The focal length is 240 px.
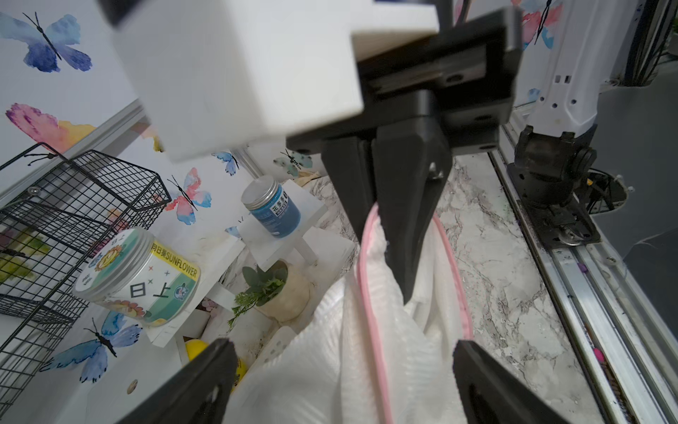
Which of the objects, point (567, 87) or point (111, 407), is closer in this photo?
point (567, 87)

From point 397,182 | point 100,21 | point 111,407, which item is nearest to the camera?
point 397,182

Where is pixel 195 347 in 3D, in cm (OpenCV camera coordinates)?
(-23.2, 19.4, 37.6)

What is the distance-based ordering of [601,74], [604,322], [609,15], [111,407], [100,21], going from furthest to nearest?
[100,21]
[111,407]
[604,322]
[601,74]
[609,15]

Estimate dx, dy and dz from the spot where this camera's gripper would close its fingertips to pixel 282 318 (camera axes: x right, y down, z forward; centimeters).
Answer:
(-11.7, 13.9, 37.4)

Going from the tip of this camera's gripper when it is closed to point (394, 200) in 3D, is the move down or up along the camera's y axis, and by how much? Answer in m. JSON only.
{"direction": "up", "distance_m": 0.056}

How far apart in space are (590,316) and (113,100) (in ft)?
3.006

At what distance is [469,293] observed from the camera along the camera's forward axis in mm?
394

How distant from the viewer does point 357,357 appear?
9.0cm

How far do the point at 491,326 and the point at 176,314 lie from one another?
43.1 centimetres

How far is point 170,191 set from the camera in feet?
1.966

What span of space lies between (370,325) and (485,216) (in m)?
0.469

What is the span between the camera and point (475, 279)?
404 mm

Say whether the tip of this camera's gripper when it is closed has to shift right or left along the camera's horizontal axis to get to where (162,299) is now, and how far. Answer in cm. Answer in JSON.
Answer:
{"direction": "left", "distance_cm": 20.7}

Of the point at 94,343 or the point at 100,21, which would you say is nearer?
the point at 94,343

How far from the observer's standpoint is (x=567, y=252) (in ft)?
1.223

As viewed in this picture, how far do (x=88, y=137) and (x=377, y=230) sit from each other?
2.022ft

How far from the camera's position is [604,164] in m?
0.435

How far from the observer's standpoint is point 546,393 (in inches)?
11.50

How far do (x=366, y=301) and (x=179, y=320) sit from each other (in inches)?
12.11

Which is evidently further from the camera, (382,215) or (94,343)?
(94,343)

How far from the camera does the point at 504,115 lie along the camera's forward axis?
9.5 cm

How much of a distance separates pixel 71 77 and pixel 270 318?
57.8 cm

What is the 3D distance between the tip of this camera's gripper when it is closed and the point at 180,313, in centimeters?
28.7

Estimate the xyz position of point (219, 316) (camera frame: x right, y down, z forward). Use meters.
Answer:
(-0.292, 0.224, 0.565)

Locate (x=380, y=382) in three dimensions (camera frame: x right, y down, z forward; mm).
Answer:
(14, 54, 83)

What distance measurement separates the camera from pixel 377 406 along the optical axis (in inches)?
3.36
